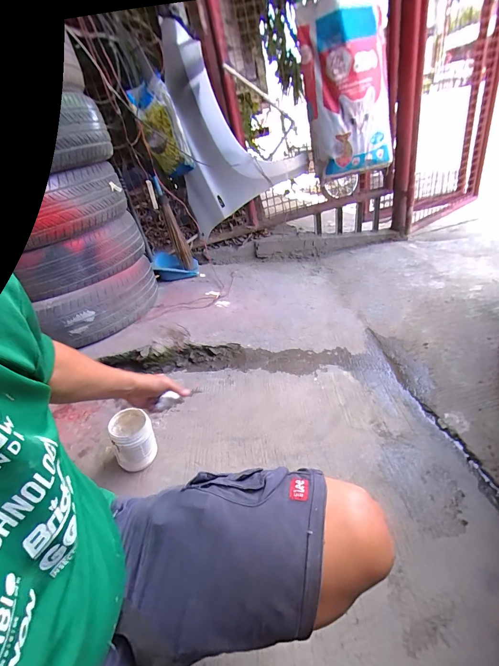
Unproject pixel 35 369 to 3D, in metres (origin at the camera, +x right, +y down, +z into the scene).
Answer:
(-0.181, 0.031, 0.264)

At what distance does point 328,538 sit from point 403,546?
485mm

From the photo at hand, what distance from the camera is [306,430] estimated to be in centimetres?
93.0

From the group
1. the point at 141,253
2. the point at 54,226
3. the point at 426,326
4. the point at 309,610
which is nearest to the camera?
the point at 309,610

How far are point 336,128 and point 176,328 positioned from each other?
53.30 inches

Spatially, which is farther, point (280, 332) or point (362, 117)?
point (362, 117)

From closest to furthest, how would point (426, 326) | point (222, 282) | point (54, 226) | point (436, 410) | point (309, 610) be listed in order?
point (309, 610)
point (436, 410)
point (54, 226)
point (426, 326)
point (222, 282)

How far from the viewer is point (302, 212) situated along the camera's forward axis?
6.460ft

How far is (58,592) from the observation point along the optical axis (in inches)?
10.39

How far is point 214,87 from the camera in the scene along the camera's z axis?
5.324 ft

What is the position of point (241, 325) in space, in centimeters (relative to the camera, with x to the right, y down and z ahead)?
(-3.7, -3.5, 138.5)

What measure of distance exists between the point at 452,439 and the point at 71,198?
1545mm

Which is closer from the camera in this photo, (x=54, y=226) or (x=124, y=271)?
(x=54, y=226)

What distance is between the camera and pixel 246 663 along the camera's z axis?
0.52 m

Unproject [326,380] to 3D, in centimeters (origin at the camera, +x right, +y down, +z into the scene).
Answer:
(27.4, 17.0, 111.5)

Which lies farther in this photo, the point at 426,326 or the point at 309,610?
the point at 426,326

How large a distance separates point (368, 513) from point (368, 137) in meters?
1.95

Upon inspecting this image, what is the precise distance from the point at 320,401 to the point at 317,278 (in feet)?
3.19

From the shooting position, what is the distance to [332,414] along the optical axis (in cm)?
99.0

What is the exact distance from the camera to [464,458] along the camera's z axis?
2.824 ft

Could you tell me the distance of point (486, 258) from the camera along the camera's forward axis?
1.89 m

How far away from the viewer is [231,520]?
1.202 ft

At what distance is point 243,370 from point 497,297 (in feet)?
4.02
